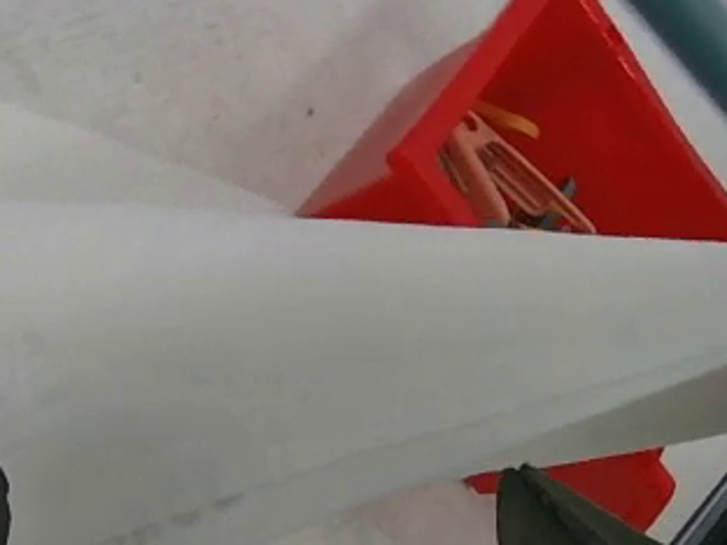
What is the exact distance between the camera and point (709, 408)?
0.119 m

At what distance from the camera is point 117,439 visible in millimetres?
255

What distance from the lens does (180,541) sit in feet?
0.853

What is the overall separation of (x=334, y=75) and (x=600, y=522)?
26.1cm

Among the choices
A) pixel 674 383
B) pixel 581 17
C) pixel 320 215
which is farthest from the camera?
pixel 581 17

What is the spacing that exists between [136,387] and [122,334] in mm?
16

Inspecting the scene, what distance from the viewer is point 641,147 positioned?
0.342m

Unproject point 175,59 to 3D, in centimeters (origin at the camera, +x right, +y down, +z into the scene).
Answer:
(-6.2, -7.0, 30.8)

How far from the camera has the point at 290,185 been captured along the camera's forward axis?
0.324 meters

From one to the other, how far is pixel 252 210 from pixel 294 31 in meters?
0.075

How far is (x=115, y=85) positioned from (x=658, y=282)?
0.221 m

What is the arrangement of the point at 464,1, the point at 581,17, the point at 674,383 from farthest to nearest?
the point at 464,1, the point at 581,17, the point at 674,383

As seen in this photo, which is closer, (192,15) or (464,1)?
(192,15)

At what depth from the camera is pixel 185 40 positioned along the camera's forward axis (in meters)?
0.312

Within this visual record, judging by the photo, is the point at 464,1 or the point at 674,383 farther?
the point at 464,1

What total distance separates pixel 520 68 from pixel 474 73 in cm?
7.2

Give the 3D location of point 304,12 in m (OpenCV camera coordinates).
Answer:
(-0.023, -0.095, 0.348)

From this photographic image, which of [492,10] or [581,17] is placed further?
[492,10]

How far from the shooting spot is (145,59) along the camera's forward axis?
0.300m

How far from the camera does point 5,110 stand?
10.44 inches

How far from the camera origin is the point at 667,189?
1.140 ft

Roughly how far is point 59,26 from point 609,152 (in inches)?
7.72

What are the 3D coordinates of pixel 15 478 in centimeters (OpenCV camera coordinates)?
(-9.4, 5.6, 23.7)
